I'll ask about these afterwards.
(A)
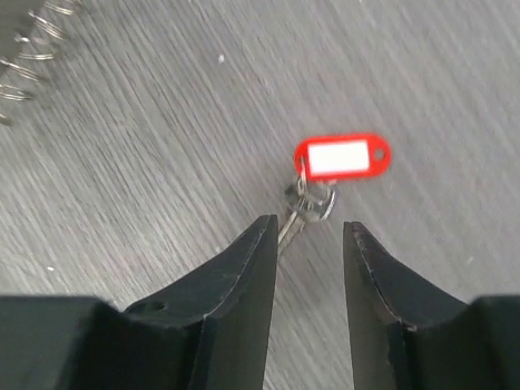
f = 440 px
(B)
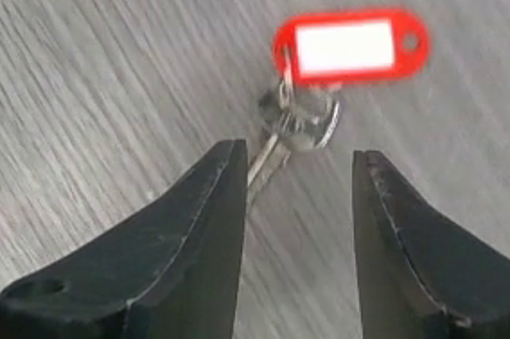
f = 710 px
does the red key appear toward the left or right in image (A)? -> right
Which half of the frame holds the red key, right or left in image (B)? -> right
